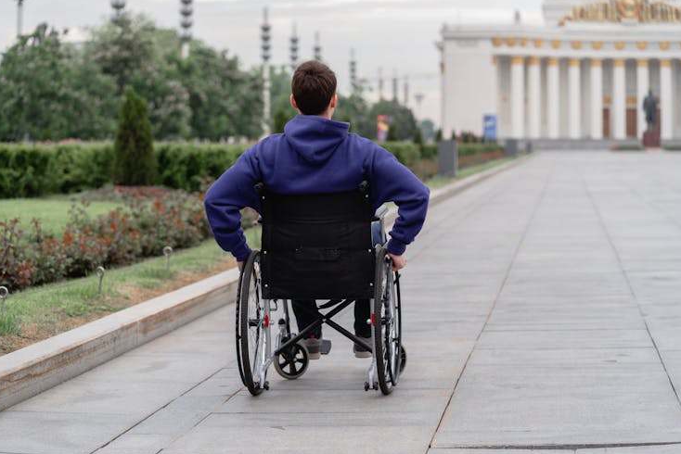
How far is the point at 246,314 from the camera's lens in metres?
6.23

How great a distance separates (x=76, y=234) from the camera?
43.7ft

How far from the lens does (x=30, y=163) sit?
25012mm

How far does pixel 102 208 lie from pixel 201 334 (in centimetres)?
1200

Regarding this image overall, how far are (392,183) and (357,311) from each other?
0.85 m

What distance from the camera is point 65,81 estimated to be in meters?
43.5

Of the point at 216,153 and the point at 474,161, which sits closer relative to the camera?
the point at 216,153

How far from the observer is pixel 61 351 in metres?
7.15

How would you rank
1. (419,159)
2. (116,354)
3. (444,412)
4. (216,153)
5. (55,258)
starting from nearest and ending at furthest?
(444,412) → (116,354) → (55,258) → (216,153) → (419,159)

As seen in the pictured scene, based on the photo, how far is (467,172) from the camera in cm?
4379

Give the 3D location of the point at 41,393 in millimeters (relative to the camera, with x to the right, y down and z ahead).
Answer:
(-1647, 916, 6881)

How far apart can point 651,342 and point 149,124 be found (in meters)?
19.6

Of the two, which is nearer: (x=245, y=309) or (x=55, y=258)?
(x=245, y=309)

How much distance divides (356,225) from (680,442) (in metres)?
1.90

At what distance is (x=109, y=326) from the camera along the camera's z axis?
8.12m

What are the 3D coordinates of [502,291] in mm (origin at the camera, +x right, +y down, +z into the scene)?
(1463, 583, 11305)

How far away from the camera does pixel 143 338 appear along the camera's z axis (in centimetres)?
858

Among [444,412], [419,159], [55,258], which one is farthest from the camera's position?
[419,159]

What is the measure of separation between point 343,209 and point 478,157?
5352 centimetres

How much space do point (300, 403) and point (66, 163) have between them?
20.6m

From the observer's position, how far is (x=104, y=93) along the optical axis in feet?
176

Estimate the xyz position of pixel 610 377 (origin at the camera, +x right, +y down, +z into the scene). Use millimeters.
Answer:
(1500, 836, 6938)

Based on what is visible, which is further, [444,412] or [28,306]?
[28,306]
